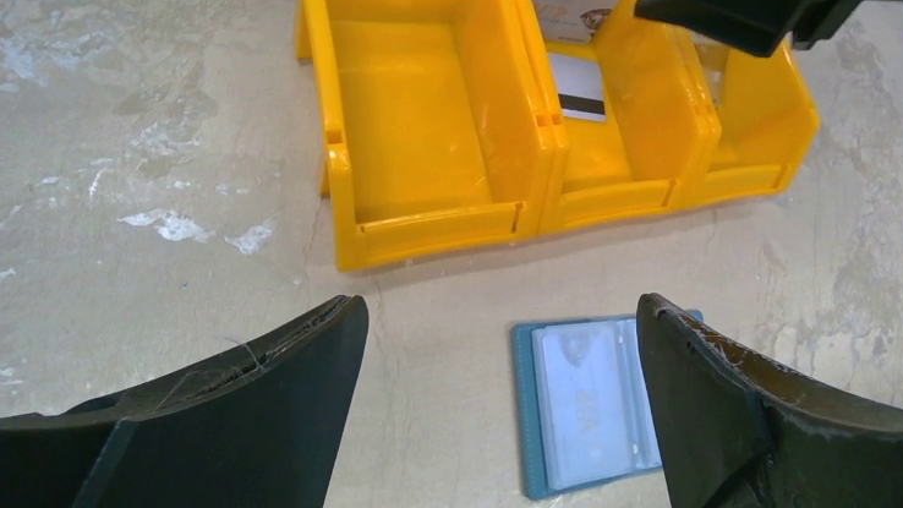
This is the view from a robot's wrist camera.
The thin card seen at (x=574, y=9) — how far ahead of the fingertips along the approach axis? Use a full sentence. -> The forward offset of the thin card seen at (x=574, y=9) from the gripper's fingertips along the tool axis is 0.29 meters.
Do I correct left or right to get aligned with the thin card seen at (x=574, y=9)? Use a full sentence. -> In the photo, the thin card seen at (x=574, y=9) is found to the right of the gripper.
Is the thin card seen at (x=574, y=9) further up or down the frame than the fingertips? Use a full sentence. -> In the frame, the thin card seen at (x=574, y=9) appears further up.
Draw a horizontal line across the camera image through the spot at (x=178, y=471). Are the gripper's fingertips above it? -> Yes.
